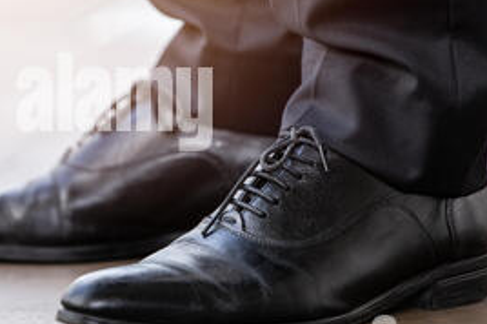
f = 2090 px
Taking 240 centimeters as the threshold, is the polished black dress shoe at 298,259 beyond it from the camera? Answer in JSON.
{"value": false}
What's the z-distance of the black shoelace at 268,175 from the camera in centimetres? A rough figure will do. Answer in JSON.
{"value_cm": 134}
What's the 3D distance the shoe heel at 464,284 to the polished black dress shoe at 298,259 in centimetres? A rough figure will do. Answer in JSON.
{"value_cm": 13}
